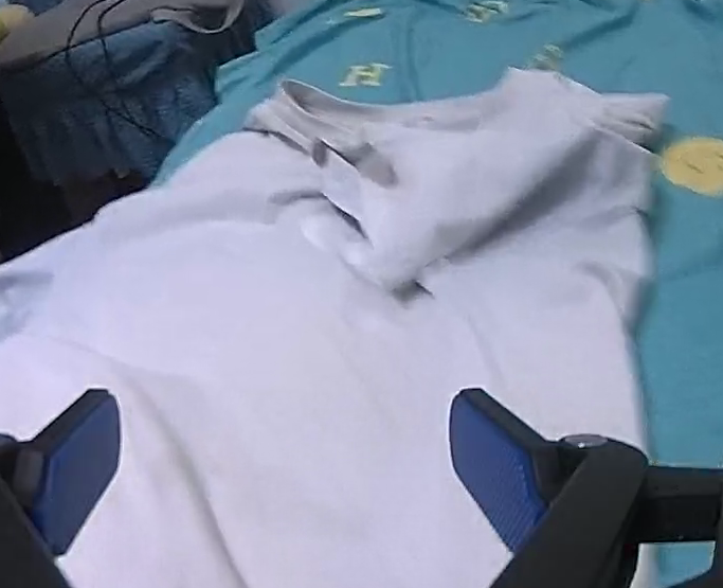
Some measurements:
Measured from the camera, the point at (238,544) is 30.9 cm away.
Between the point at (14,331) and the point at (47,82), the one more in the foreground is the point at (14,331).
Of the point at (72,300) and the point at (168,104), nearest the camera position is the point at (72,300).
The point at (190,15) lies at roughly 109.2 cm from the camera.
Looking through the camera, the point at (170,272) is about 48.9 cm away.
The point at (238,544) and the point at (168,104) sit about 93.3 cm from each other.
